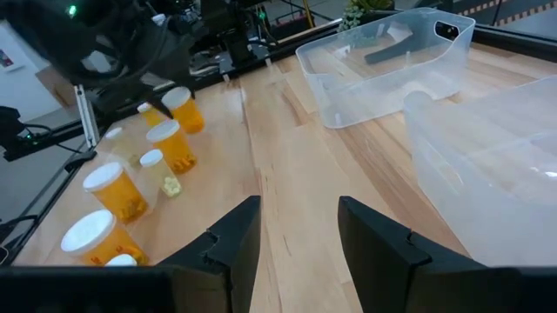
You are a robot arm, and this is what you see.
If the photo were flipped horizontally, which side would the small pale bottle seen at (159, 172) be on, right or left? right
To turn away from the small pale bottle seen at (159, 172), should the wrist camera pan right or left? right
